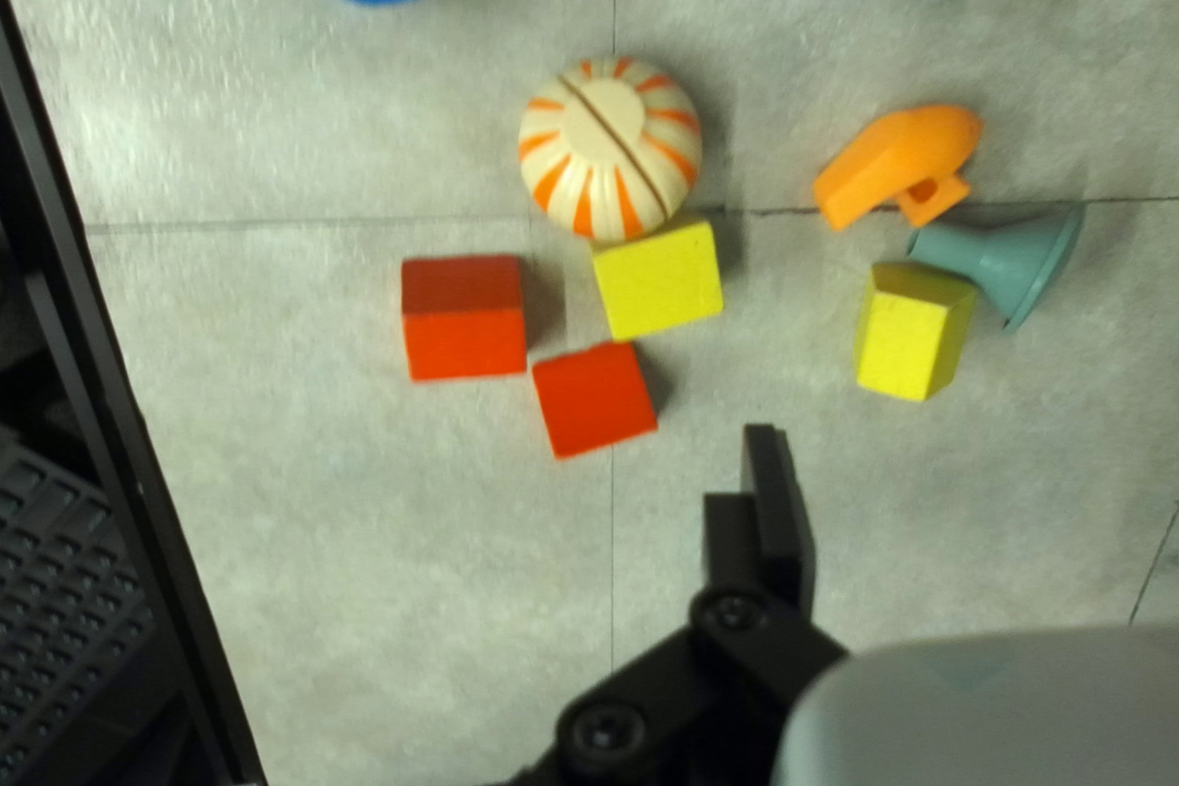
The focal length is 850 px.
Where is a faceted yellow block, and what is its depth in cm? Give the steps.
Location: (911, 331)
Edges: (893, 396), (928, 267)
Apparent size = sqrt((928 - 893)^2 + (396 - 267)^2) = 134 px
Physical size ≈ 5.1 cm
Depth = focal length * physical size / apparent size = 850 * 5.1 / 134 = 32.4 cm
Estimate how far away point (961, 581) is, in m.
0.448
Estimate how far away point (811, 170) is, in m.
0.310
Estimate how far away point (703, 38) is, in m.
0.278
